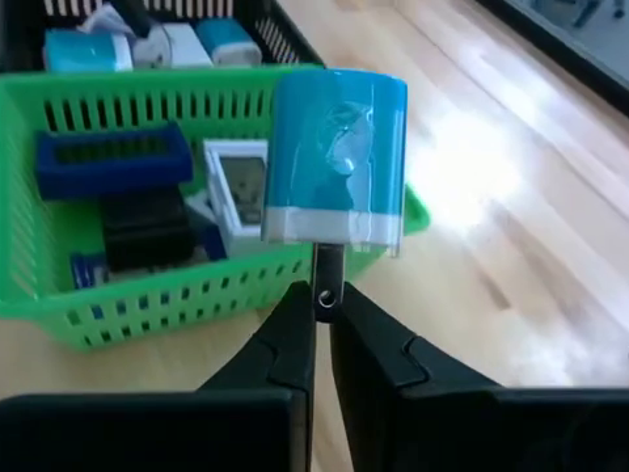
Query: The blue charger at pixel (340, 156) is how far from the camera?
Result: 0.084 m
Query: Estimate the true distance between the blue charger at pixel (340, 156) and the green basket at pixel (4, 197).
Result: 0.118 m
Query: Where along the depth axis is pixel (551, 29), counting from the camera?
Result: 0.468 m
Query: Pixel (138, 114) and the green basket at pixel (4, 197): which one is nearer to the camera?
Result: The green basket at pixel (4, 197)
